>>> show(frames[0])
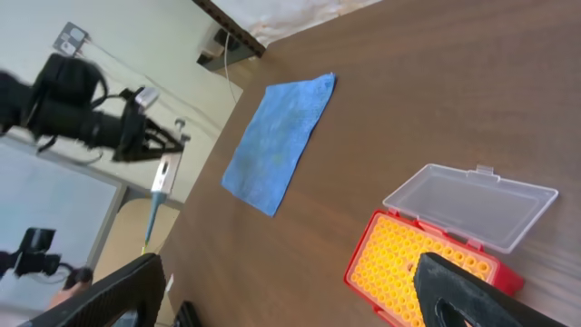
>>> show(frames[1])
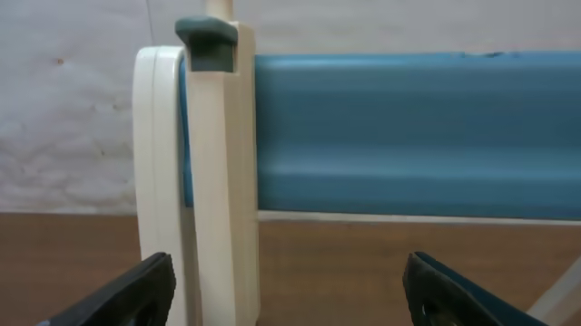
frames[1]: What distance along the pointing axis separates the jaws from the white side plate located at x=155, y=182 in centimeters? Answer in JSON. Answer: {"result_cm": 4.6}
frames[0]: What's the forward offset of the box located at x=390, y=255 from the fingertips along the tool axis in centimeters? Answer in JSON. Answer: {"result_cm": 13.2}
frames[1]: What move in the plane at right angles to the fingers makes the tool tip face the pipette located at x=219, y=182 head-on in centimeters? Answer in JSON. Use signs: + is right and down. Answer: {"right_cm": -3.0, "down_cm": -0.9}
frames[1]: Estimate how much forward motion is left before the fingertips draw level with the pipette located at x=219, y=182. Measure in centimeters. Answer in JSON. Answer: {"result_cm": 3.1}
